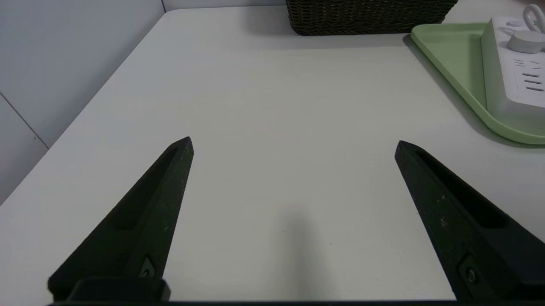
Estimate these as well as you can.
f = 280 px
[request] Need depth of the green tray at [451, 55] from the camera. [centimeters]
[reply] 36.9 centimetres
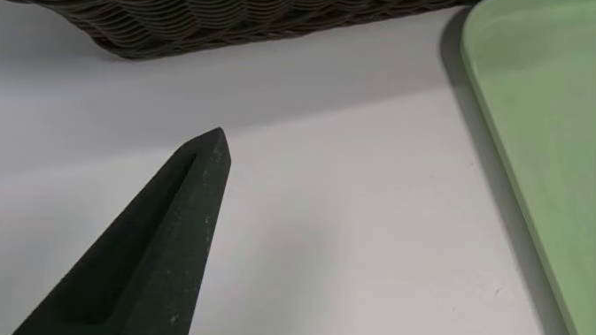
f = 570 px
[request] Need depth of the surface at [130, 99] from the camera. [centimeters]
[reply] 28.8 centimetres
